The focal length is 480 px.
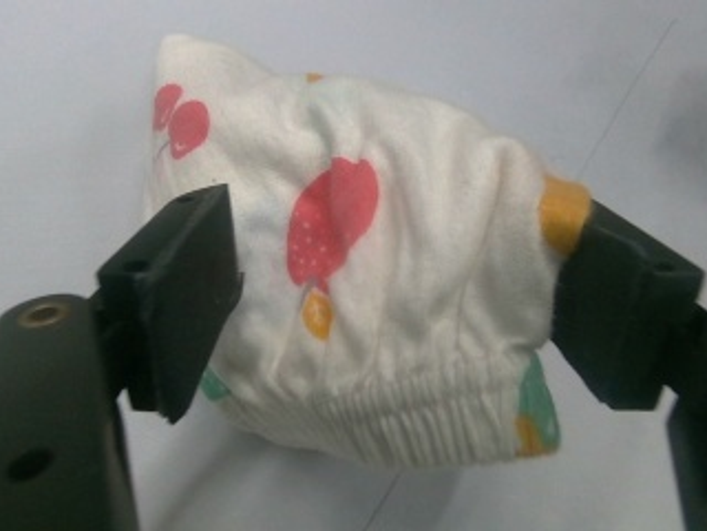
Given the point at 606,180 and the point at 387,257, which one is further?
the point at 606,180

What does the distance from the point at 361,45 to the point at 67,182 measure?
5.44 inches

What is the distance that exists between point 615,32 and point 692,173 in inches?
3.92

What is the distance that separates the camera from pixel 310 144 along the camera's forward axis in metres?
0.109

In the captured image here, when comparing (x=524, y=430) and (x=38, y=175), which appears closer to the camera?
(x=524, y=430)

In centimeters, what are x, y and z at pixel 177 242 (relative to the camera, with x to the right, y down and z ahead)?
(-3.0, -0.4, 8.3)

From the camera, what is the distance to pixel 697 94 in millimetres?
263

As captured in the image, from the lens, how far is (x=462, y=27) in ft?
0.801

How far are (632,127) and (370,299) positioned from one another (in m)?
0.210

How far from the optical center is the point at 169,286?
78mm

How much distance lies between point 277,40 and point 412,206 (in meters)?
0.150

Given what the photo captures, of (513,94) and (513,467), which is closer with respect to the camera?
(513,467)

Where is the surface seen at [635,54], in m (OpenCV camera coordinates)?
(0.157, -0.117, 0.267)

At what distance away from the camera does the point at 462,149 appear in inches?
3.94

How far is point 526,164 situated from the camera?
98 millimetres

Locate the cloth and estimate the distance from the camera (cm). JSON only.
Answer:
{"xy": [374, 167], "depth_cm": 10.1}

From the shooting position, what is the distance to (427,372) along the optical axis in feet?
0.298

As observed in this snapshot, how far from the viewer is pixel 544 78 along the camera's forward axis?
0.786 ft
